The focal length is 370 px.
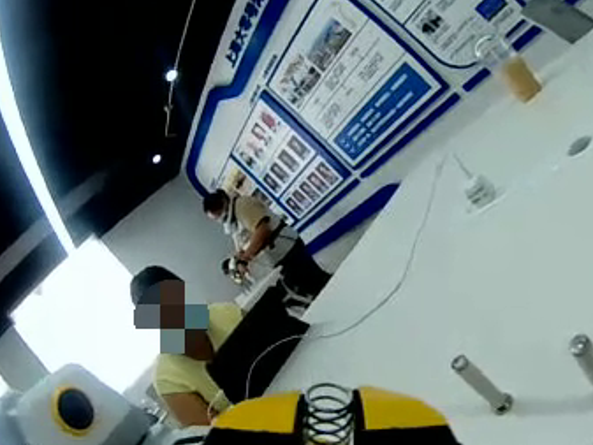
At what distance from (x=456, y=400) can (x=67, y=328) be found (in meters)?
4.880

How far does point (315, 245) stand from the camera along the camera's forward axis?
430.8cm

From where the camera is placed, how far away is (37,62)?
2.123 m

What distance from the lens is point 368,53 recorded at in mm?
2302

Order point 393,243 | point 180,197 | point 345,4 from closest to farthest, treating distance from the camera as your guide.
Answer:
point 393,243 < point 345,4 < point 180,197

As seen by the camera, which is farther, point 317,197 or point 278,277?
point 317,197

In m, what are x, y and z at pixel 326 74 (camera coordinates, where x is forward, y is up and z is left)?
(2.622, 1.111, -0.210)

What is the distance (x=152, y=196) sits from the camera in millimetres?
4939

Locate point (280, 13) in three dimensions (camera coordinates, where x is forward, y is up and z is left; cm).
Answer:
(246.1, 156.5, 14.9)

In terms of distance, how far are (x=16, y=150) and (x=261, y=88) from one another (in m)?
2.101

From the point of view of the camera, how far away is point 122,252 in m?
4.541

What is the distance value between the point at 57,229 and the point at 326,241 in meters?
2.953

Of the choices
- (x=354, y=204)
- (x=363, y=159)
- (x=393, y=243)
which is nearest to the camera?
(x=393, y=243)

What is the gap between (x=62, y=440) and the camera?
13.1cm

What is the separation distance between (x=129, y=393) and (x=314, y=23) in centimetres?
444.3

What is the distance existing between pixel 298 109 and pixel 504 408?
304.0cm

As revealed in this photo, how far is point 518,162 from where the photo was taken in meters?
0.503

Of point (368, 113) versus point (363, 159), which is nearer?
point (368, 113)

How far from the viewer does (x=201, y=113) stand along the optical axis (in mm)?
3905

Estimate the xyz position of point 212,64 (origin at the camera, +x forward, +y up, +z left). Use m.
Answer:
(3.275, 1.512, 0.838)

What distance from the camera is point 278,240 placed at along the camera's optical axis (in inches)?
103.57

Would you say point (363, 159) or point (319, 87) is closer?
point (319, 87)

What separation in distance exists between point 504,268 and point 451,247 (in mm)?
156
